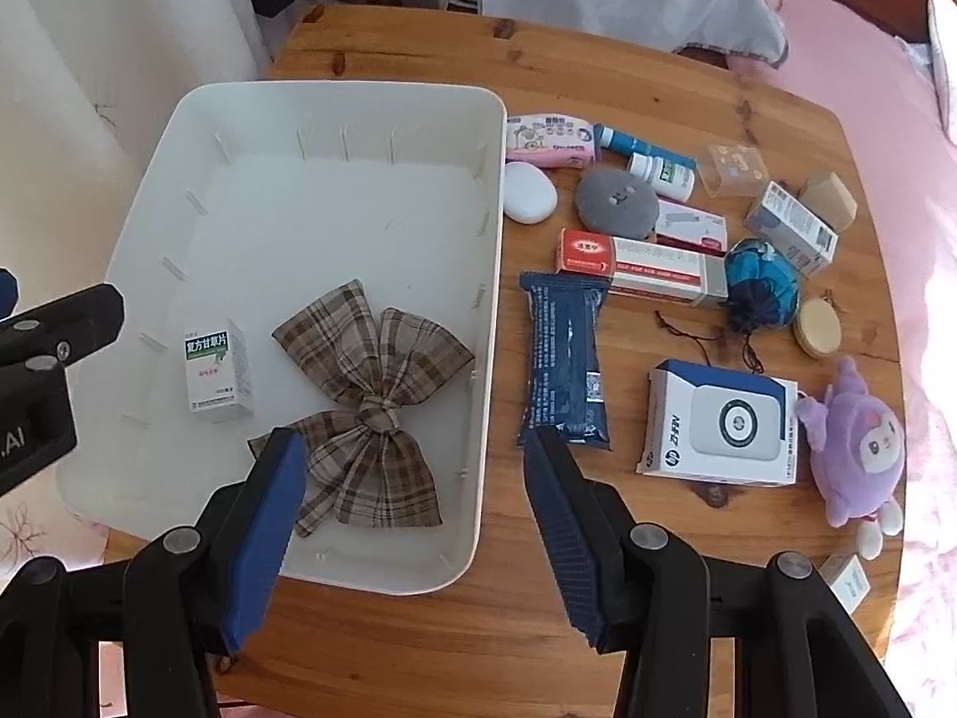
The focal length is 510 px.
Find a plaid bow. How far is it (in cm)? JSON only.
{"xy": [370, 475], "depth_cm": 31.6}
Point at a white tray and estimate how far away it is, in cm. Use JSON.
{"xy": [278, 193], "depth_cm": 41.6}
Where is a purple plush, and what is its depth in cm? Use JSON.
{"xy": [842, 471], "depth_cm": 26.4}
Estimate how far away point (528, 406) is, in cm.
33.4
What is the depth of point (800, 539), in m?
0.29
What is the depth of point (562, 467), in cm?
10.1
